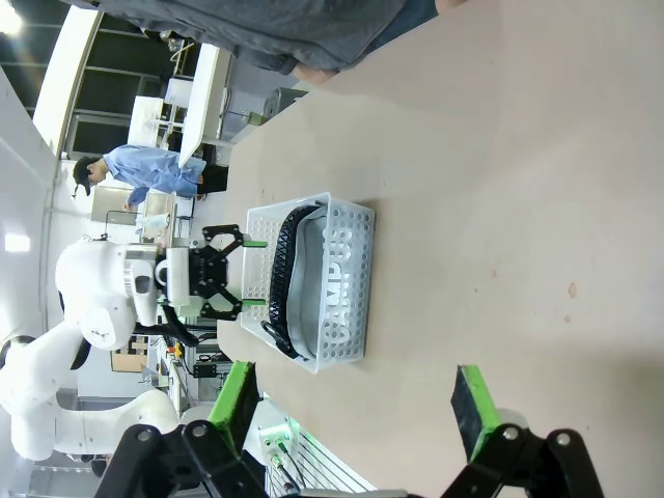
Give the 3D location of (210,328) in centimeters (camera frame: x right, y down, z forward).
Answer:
(-69.8, 41.1, 204.0)

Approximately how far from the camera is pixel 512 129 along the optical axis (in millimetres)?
303

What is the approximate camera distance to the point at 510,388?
287 millimetres

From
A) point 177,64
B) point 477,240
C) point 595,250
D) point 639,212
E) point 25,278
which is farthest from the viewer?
point 177,64

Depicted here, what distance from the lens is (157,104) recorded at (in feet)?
11.066

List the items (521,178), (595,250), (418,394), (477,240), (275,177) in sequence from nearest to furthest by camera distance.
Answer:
(595,250), (521,178), (477,240), (418,394), (275,177)

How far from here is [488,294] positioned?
0.319m

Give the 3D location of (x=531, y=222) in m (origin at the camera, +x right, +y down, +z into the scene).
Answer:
(0.167, -0.028, 0.285)

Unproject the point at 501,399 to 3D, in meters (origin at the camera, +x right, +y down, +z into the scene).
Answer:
(0.149, 0.127, 0.294)

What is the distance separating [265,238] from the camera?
0.676 metres

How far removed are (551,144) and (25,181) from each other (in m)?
4.492

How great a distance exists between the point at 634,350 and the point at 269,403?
36.38 inches

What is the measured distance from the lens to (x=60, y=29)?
3.425 meters

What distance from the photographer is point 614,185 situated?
0.220m

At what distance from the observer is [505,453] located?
0.277 feet

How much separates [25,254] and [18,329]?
0.876 m

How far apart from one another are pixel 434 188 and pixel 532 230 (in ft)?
0.423

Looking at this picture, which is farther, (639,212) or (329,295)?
(329,295)

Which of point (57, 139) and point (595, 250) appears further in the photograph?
point (57, 139)

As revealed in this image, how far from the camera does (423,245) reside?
396mm

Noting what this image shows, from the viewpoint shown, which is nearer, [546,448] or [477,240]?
[546,448]

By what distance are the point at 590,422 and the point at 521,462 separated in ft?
0.683

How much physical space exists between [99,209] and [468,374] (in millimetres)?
5208
